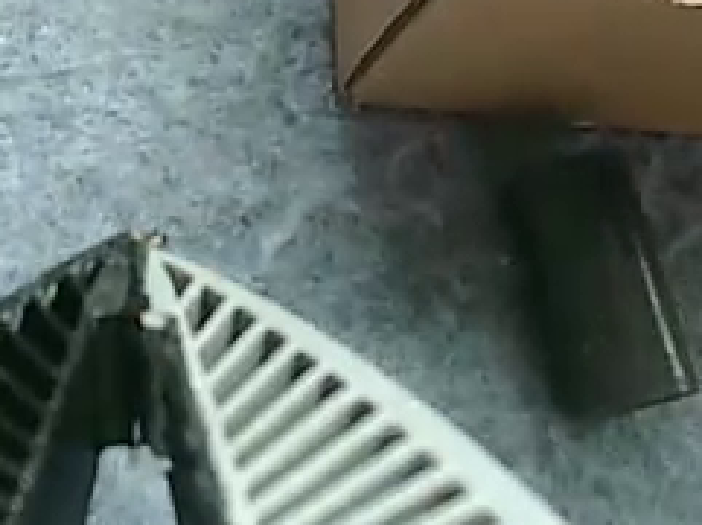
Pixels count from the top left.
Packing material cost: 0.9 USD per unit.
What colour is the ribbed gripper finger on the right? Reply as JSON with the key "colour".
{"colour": "white"}

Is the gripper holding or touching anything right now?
Nothing visible

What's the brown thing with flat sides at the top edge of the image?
It looks like a cardboard box, only partly in view.

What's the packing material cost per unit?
The packing material costs 0.9 USD per unit.

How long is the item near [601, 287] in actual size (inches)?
Maybe 1.5 inches.

